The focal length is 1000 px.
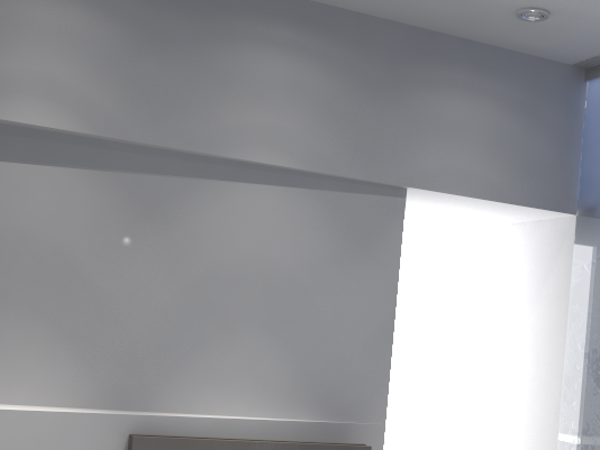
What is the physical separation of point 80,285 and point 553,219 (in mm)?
2465

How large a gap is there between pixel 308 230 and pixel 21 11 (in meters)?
1.47

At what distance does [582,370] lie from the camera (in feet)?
15.4

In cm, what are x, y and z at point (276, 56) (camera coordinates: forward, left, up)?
(440, 10, 73)

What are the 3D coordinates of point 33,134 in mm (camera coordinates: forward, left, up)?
(4080, 1057, 358)

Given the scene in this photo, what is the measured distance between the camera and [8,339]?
399cm

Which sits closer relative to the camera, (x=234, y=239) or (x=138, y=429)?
(x=138, y=429)

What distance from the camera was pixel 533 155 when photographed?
4.87m

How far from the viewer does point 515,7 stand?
14.0 feet

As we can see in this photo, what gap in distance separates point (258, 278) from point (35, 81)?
121cm

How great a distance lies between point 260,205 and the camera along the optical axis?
173 inches

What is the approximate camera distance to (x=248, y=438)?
4.21 m

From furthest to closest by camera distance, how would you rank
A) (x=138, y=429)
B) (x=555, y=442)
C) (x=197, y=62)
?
(x=555, y=442)
(x=197, y=62)
(x=138, y=429)

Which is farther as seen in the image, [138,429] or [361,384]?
[361,384]

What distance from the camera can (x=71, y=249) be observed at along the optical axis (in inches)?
161

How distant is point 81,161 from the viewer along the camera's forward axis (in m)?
4.14

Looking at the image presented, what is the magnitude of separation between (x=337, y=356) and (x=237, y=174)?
36.4 inches

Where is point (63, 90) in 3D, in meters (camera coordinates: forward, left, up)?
(4.05, 0.93, 0.53)

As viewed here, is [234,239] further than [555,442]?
No

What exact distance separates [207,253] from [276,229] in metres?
0.33

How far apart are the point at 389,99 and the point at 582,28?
3.00ft

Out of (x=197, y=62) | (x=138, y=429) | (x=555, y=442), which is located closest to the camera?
(x=138, y=429)

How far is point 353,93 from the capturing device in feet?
14.9
